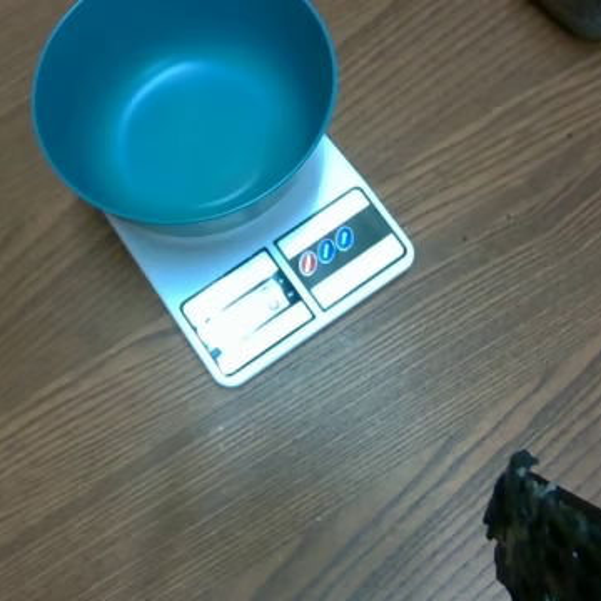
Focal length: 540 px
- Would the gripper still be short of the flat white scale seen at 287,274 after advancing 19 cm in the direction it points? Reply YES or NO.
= YES
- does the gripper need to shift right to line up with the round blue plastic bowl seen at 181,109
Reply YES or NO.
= NO
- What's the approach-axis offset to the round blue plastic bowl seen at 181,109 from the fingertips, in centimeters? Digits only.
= 30.9
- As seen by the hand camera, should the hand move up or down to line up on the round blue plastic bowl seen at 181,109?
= up
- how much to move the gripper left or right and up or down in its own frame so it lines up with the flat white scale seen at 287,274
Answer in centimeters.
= 3.0 right, then 6.6 down
